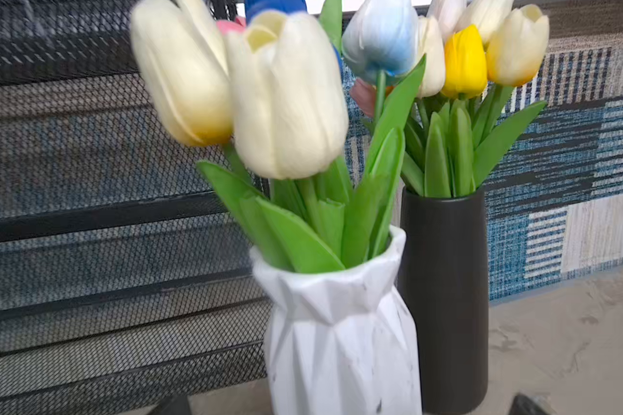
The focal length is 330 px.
more distant of the white vase at pixel [339, 342] / the black vase at pixel [443, 269]: the black vase
true distance the white vase at pixel [339, 342] to the tulip at pixel [287, 94]: 9.2 cm
the tulip at pixel [287, 94] aperture needed: 3.3 cm
the tulip at pixel [287, 94] camera distance: 9.3 cm
